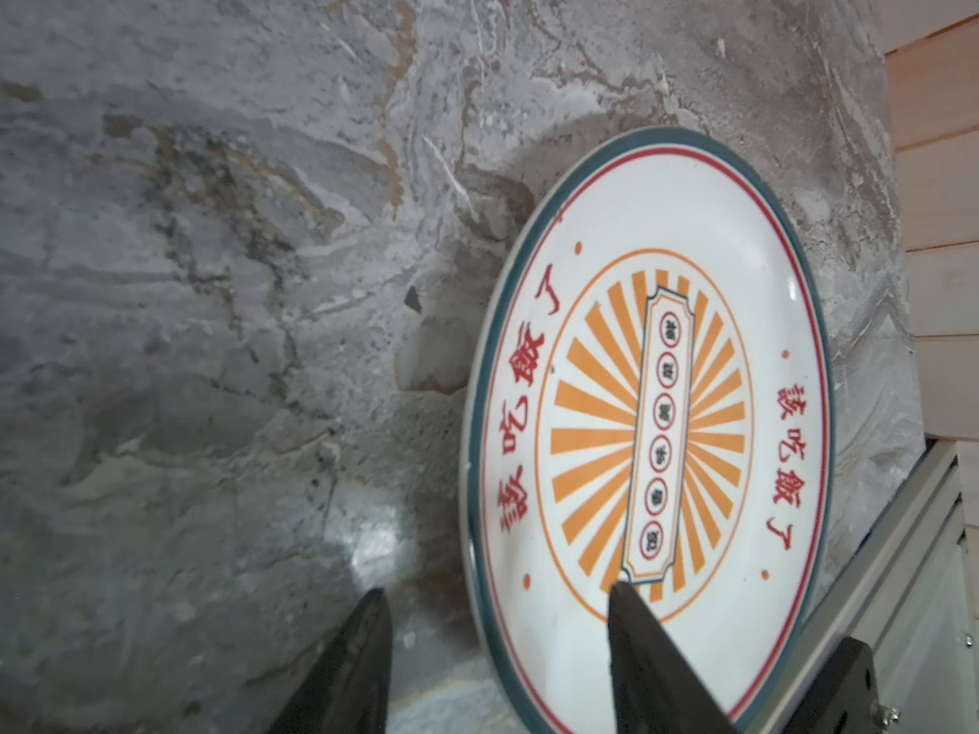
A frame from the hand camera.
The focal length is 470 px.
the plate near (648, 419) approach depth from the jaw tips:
62 millimetres.
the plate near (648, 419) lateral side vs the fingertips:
Right.
